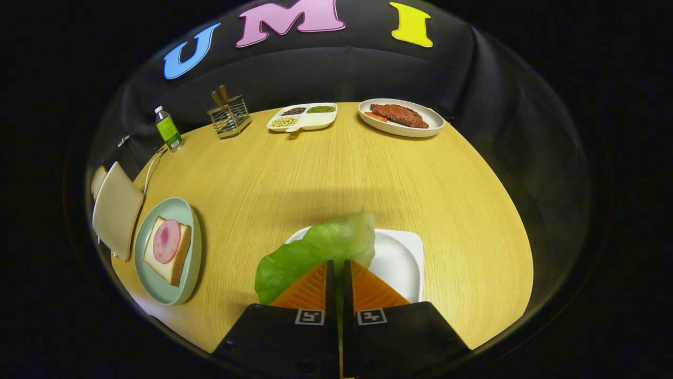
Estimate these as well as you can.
Of the surface at (236,207) and the surface at (316,273), the one sitting further away is the surface at (236,207).
The distance from the camera to the surface at (401,165) comes out to 259 mm.
A straight line from the surface at (420,132) to the surface at (230,101) would be 463 mm long.
Measured from the camera, the farther of the surface at (230,101) and the surface at (206,268) is the surface at (230,101).
The surface at (468,219) appears at a camera distance of 178 mm.
